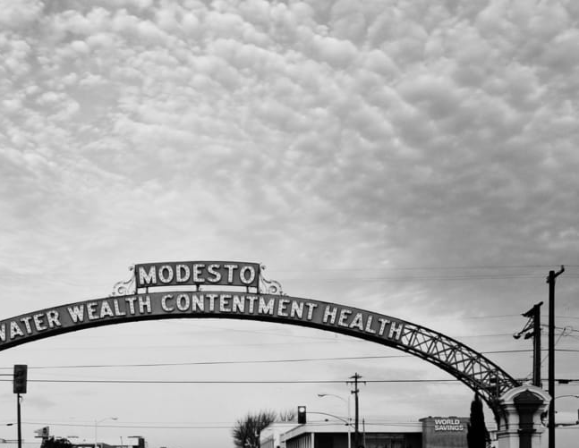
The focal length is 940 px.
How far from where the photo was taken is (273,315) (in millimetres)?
36638

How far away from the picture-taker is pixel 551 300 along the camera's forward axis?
44436 mm

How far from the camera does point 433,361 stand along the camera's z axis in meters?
35.4

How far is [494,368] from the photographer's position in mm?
34558

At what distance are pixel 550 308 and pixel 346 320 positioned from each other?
12595 mm

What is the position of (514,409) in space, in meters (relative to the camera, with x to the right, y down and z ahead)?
(7.54, 6.30, 32.23)

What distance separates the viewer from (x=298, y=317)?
36.4 metres

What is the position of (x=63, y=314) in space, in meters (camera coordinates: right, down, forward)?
(-8.76, 3.52, 35.94)

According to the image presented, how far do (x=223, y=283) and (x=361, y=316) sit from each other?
554cm

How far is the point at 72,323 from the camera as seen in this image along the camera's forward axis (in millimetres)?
35888

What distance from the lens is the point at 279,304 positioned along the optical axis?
120 ft

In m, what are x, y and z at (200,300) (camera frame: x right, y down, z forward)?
(-3.51, 2.99, 36.61)

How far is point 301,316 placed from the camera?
1434 inches

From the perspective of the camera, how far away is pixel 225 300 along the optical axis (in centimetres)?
3660
